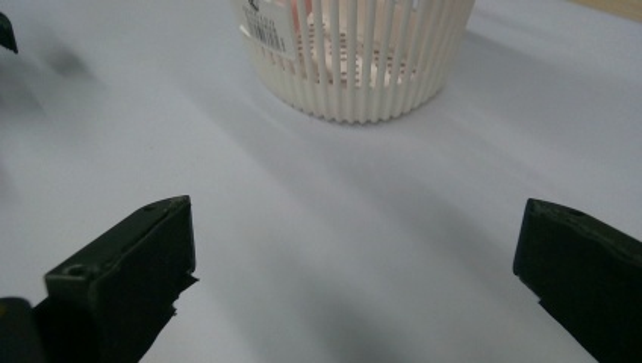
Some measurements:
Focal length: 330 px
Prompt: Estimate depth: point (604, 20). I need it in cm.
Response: Point (604, 20) sits about 25.7 cm away.

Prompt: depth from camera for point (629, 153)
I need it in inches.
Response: Roughly 7.2 in.

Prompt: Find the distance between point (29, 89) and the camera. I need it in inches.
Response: That's 10.1 in.

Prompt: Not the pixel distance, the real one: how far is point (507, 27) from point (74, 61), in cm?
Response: Somewhere around 35.7 cm.

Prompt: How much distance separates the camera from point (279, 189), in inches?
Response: Close to 7.3 in.

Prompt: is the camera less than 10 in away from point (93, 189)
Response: Yes.

